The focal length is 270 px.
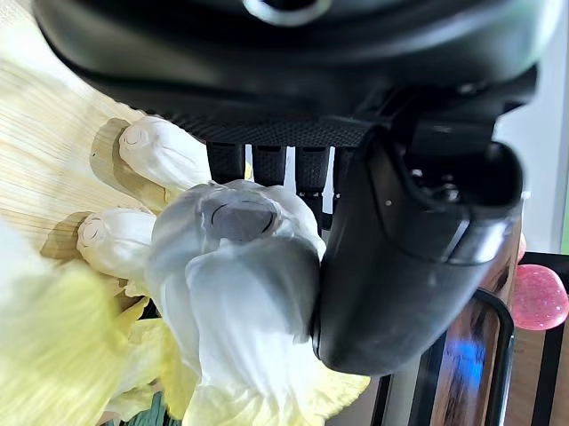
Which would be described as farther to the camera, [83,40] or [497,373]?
[497,373]

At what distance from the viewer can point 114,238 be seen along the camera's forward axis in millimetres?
273

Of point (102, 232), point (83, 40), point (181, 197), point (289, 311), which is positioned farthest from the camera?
point (102, 232)

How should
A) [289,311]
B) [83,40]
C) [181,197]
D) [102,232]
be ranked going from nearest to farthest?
1. [83,40]
2. [289,311]
3. [181,197]
4. [102,232]

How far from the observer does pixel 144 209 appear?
0.319m

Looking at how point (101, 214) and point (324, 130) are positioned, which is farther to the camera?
point (101, 214)

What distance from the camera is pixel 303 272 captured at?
7.1cm

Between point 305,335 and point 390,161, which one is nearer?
point 390,161

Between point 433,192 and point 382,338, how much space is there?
4.2 cm

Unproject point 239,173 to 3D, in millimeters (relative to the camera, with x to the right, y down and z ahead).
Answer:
(-29, -26, 136)

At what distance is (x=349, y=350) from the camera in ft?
0.248

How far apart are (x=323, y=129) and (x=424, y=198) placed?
0.044 metres

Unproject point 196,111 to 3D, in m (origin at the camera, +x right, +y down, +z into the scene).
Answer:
(-0.023, -0.026, 0.061)

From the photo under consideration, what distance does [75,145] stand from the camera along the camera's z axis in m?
0.259

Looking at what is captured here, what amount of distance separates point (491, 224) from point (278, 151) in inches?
4.26

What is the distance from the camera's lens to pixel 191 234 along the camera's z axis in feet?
0.256

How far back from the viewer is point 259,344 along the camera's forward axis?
0.073 metres

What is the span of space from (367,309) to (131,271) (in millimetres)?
299

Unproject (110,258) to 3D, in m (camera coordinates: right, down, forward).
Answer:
(-0.188, 0.033, 0.270)

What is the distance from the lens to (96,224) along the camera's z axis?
0.879 feet

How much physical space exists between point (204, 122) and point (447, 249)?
0.067 m

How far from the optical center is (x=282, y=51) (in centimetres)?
4.5

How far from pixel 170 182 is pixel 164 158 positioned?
1.14 inches
